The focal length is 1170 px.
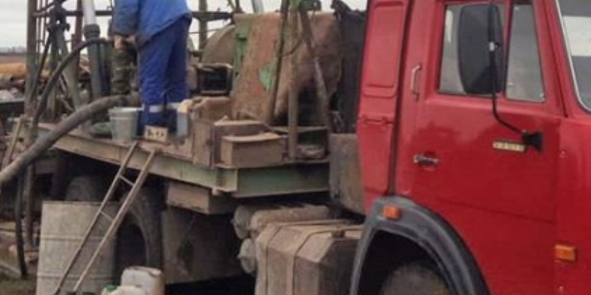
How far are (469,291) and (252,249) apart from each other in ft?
8.32

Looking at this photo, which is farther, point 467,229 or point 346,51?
point 346,51

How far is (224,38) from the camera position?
989 cm

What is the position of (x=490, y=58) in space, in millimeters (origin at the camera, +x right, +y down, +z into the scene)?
(846, -388, 5042)

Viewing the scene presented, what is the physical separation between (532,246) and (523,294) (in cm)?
22

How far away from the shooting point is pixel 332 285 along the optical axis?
643 cm

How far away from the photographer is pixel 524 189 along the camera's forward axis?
16.1ft

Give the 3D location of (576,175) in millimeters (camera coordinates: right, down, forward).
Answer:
(1116, 111, 4613)

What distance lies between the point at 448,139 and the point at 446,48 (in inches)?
19.9

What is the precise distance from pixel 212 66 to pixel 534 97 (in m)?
4.91

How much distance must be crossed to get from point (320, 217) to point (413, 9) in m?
1.89

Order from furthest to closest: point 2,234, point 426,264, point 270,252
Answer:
1. point 2,234
2. point 270,252
3. point 426,264

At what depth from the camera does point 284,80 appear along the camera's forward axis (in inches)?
304

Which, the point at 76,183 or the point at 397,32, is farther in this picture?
the point at 76,183

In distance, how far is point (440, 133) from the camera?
5493mm

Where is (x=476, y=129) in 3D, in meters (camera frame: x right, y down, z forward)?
(0.82, -0.08, 5.23)

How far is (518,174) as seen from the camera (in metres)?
4.94

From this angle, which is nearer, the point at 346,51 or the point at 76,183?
the point at 346,51

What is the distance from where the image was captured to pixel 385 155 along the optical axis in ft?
19.5

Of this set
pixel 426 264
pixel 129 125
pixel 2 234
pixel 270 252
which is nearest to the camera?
pixel 426 264

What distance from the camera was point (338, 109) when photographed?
25.6 feet

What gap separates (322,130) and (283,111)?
0.31 metres

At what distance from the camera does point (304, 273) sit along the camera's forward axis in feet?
21.6
